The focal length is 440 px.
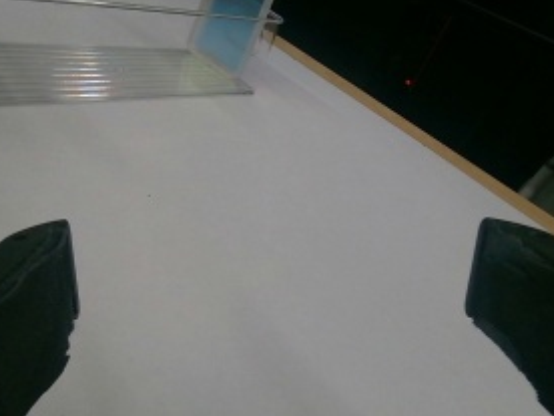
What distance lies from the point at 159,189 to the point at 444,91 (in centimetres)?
175.0

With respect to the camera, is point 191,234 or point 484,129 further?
point 484,129

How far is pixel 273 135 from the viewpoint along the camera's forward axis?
14.67 inches

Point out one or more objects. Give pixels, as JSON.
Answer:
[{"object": "card", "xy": [239, 15]}]

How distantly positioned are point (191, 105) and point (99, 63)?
8.8 centimetres

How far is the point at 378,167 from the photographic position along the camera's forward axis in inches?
15.59

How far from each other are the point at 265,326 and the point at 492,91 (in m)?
1.672

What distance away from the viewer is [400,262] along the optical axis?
11.71 inches

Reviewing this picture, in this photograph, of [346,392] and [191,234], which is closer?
[346,392]

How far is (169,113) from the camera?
13.42 inches

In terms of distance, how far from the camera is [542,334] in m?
0.077

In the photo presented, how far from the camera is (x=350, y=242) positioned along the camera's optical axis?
29.4 centimetres

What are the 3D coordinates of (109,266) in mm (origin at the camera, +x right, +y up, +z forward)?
(-82, -28, 205)

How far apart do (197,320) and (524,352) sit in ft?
0.481

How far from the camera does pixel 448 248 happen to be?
1.093ft

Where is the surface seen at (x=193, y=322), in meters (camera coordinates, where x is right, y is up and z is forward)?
(-0.039, -0.053, 0.198)

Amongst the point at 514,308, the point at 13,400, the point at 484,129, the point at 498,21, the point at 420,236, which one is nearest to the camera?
the point at 13,400

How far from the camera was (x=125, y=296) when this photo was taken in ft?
0.640
